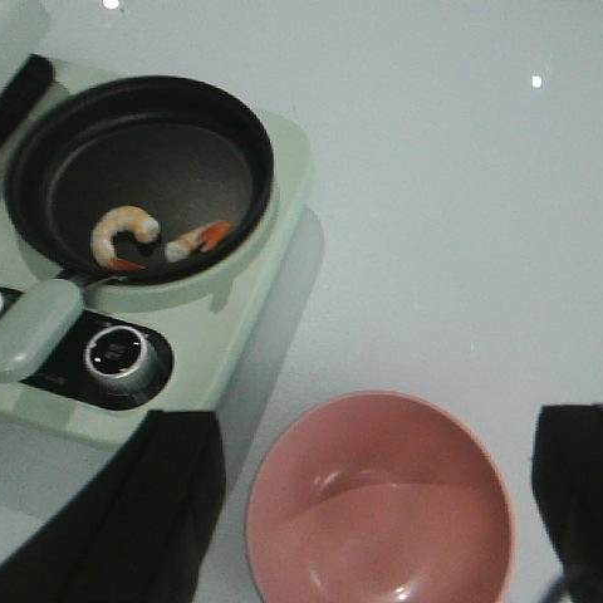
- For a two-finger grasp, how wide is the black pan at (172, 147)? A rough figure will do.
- 17 cm
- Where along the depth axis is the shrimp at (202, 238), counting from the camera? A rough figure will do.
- 38 cm
